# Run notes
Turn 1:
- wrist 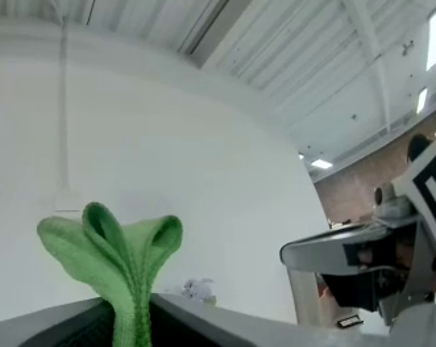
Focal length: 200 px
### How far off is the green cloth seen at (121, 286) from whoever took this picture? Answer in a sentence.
The green cloth seen at (121, 286) has a depth from the camera of 8.0cm.

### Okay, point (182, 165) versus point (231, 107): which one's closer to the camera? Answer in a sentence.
Of point (182, 165) and point (231, 107), the lower depth value goes to point (182, 165).

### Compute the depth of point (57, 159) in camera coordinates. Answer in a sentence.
The z-distance from the camera to point (57, 159) is 47.8cm.

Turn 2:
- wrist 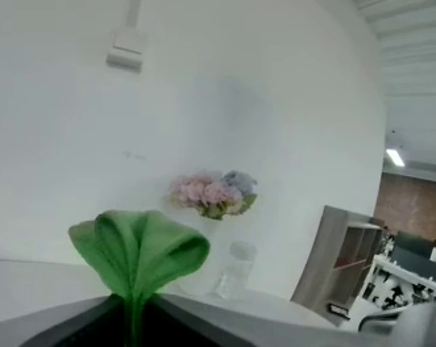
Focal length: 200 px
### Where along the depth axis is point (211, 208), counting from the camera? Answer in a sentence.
The camera is separated from point (211, 208) by 45.6cm.

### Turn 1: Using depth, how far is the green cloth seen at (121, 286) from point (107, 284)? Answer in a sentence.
The real-world distance between the green cloth seen at (121, 286) and point (107, 284) is approximately 0.8cm.

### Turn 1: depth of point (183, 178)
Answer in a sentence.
The picture puts point (183, 178) at a depth of 81.6cm.

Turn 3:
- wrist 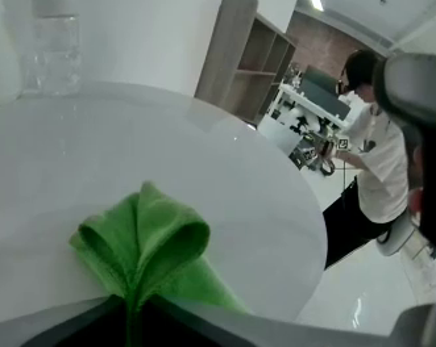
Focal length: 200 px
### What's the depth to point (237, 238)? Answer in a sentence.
Point (237, 238) lies at roughly 17.4cm from the camera.

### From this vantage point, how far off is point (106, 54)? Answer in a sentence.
Point (106, 54) lies at roughly 41.0cm from the camera.

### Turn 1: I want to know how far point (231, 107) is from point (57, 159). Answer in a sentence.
The segment joining point (231, 107) and point (57, 159) has a length of 125.8cm.

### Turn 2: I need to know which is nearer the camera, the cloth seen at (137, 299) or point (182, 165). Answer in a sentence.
Between the cloth seen at (137, 299) and point (182, 165), the lens is nearest to the cloth seen at (137, 299).

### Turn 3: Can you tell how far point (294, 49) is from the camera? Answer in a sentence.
Point (294, 49) has a depth from the camera of 135.6cm.

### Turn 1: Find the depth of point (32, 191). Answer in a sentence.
Point (32, 191) sits 38.4cm from the camera.

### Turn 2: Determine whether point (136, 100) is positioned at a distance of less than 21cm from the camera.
No.

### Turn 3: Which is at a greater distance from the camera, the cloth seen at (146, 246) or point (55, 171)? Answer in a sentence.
Of the cloth seen at (146, 246) and point (55, 171), the one sitting further away is point (55, 171).

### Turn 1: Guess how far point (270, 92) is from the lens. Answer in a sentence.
The picture puts point (270, 92) at a depth of 246.1cm.

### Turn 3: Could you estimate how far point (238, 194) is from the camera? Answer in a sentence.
The range from the camera to point (238, 194) is 22.1cm.

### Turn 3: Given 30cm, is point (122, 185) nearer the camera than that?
Yes.

